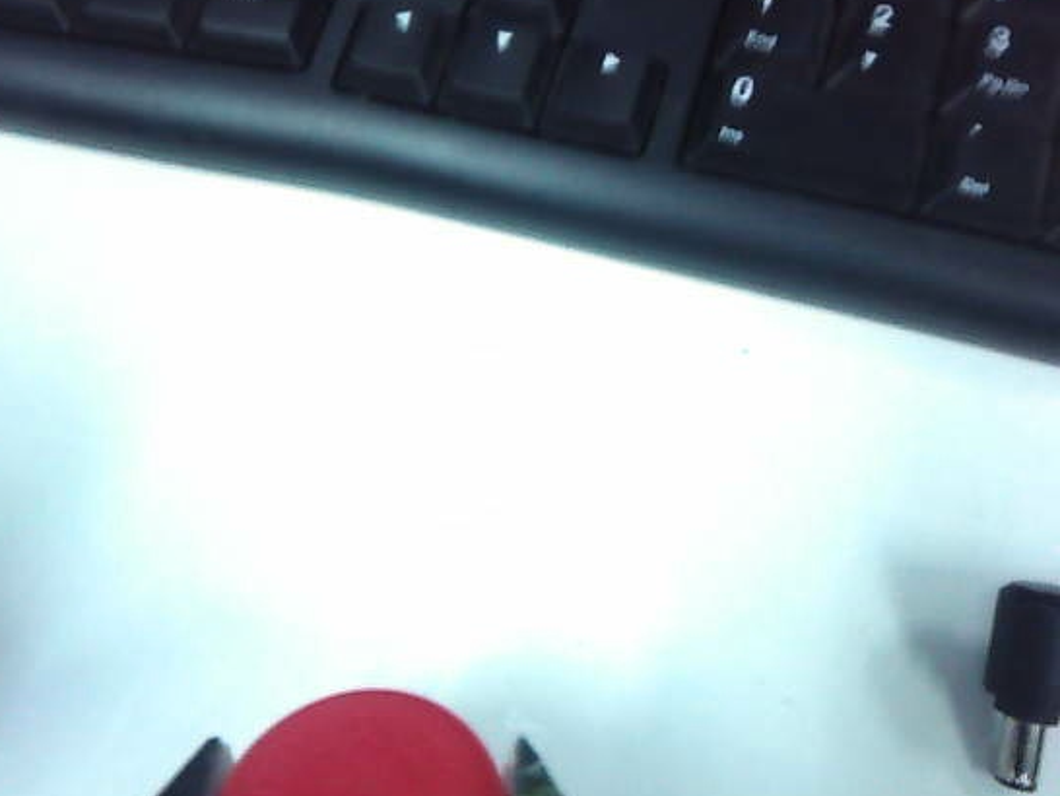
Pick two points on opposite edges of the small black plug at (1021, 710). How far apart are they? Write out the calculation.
Physical size ≈ 2.9 cm
Opposite edges: (1021, 583), (1021, 791)
Apparent size = 791 − 583 = 208 px
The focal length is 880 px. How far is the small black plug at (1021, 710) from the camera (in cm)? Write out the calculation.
Depth = focal length × physical size / apparent size = 880 × 2.9 / 208 = 12.3 cm
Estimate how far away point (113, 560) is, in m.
0.147
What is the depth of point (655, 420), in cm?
15.1
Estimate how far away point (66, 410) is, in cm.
15.9
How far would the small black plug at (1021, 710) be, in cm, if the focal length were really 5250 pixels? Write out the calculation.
Depth = focal length × physical size / apparent size = 5250 × 2.9 / 208 = 73.2 cm
